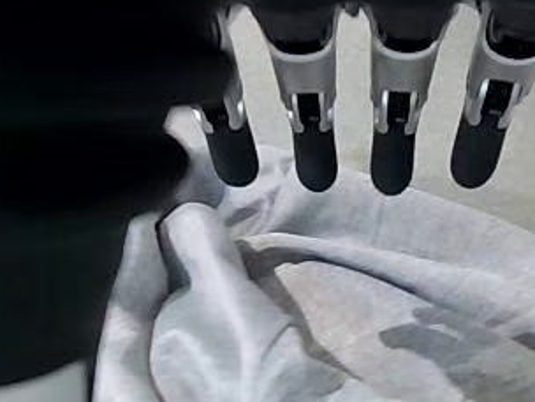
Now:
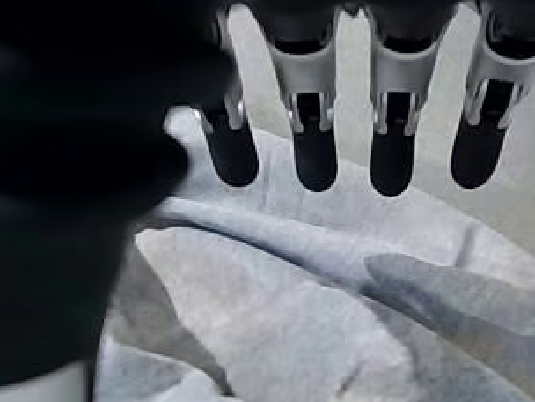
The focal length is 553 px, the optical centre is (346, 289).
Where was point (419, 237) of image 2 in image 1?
[517, 268]
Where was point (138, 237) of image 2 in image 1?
[277, 268]
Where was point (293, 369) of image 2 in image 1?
[419, 381]
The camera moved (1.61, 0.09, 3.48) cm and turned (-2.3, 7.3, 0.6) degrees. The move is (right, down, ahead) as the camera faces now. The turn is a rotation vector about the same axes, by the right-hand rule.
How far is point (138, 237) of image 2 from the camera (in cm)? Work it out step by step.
Match in image 1: (277, 268)
Lens distortion: small
Corrected for the turn = (277, 268) rotated by (2.3, -7.3, -0.6) degrees = (203, 246)
Parallax in x = 203 − 138 = 65 px
Pixels from centre = 203 − 346 = -143 px
Depth = (focal length × move right − pixels from centre × move ahead) / parallax = (553 × 1.61 − (-143) × 3.48) / 65 = (890.33 − (-497.64)) / 65 = 1387.97 / 65 = 21.4 cm
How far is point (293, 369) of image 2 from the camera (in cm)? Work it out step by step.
Match in image 1: (419, 381)
Lens distortion: small
Corrected for the turn = (419, 381) rotated by (2.3, -7.3, -0.6) degrees = (349, 357)
Parallax in x = 349 − 293 = 56 px
Pixels from centre = 349 − 346 = 3 px
Depth = (focal length × move right − pixels from centre × move ahead) / parallax = (553 × 1.61 − 3 × 3.48) / 56 = (890.33 − 10.44) / 56 = 879.89 / 56 = 15.7 cm
